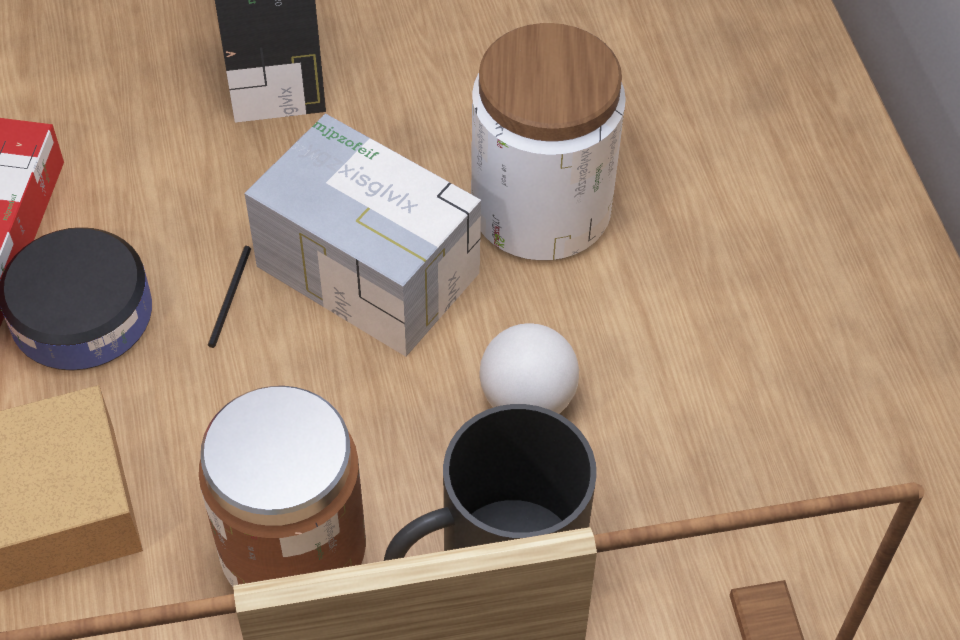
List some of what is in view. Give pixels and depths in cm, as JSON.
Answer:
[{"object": "ball", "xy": [529, 368], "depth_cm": 90.0}, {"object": "can", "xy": [76, 298], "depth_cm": 94.6}]

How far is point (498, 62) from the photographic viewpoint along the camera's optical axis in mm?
932

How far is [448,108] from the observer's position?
1080 millimetres

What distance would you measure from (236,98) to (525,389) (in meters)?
0.297

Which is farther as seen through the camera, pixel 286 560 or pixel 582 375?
pixel 582 375

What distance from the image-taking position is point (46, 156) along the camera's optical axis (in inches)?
39.94

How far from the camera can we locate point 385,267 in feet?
2.998

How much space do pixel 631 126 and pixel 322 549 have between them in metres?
0.392

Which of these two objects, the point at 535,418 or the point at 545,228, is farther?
the point at 545,228

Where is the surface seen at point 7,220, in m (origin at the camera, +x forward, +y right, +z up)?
(0.973, -0.282, 0.059)

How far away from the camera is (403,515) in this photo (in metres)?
0.907

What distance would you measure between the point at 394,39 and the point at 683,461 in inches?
14.68

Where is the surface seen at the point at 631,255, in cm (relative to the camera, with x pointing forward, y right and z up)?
(101.2, 9.4, 4.0)

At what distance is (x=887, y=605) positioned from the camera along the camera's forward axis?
0.880 metres

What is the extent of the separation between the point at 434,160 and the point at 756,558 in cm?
33.6

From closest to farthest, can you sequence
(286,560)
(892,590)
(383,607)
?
1. (383,607)
2. (286,560)
3. (892,590)

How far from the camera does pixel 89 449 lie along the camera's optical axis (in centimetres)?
87.5

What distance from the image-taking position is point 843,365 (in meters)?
0.968
